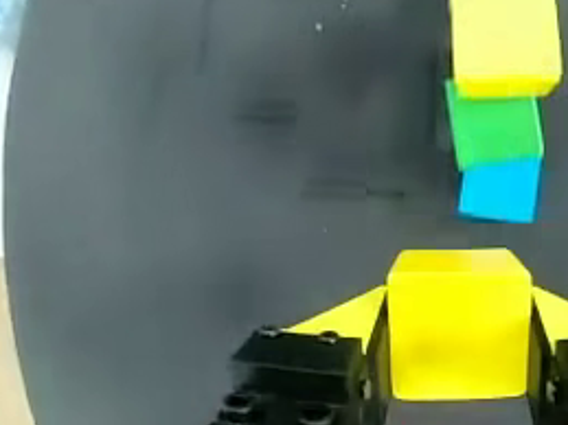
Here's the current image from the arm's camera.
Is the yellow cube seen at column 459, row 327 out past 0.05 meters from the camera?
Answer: Yes.
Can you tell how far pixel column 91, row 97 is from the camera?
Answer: It's about 29.4 centimeters away.
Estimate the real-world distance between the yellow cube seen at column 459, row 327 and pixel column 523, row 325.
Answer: About 1.4 centimeters apart.
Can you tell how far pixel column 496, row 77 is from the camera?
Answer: Somewhere near 11.1 centimeters.
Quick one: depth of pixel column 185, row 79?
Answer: Approximately 25.9 centimeters.
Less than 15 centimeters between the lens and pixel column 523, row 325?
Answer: Yes.
